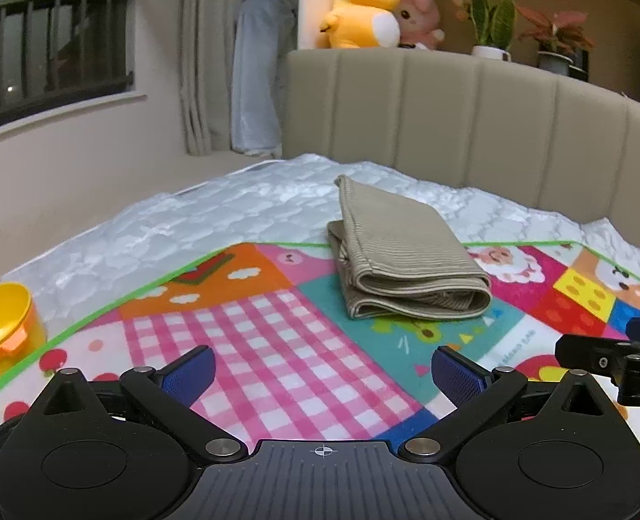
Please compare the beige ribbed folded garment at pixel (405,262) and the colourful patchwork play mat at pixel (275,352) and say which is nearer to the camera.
The colourful patchwork play mat is the nearer one.
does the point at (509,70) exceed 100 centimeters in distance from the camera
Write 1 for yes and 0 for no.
0
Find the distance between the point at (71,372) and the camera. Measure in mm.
Estimated at 76 millimeters.
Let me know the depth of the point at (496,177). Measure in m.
It's 0.698 meters away.
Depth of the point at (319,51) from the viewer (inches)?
About 33.1 inches from the camera.
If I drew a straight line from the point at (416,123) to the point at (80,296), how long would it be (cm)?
My estimate is 77.9 centimeters.
